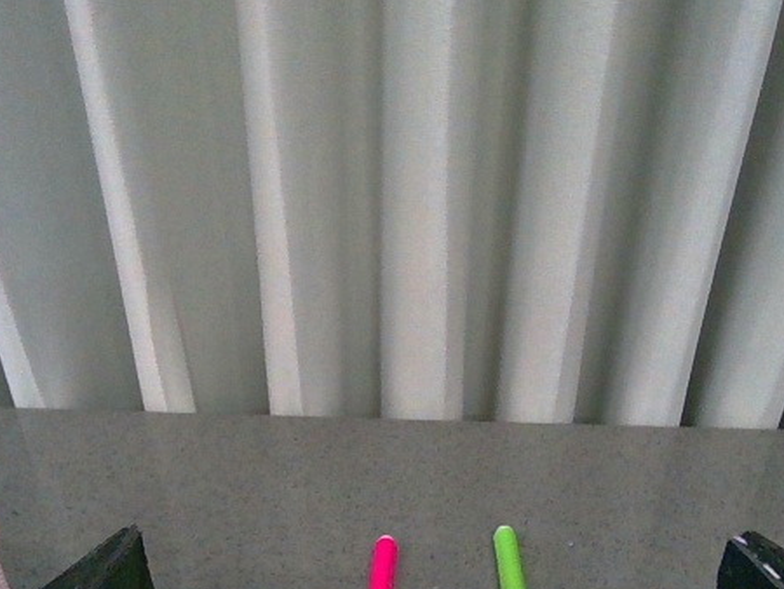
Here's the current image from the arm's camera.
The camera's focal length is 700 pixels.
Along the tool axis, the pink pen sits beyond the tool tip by 26 cm.
